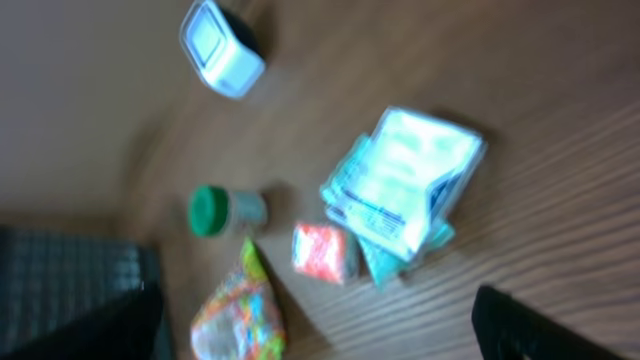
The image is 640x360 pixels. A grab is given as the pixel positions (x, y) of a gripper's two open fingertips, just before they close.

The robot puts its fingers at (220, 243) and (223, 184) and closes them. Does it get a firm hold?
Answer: Yes

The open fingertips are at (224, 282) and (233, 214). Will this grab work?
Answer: No

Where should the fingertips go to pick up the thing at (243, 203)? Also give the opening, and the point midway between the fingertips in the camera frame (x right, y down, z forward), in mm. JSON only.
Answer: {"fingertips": [[218, 245], [227, 181]], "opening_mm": 82, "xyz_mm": [-121, 44, 417]}

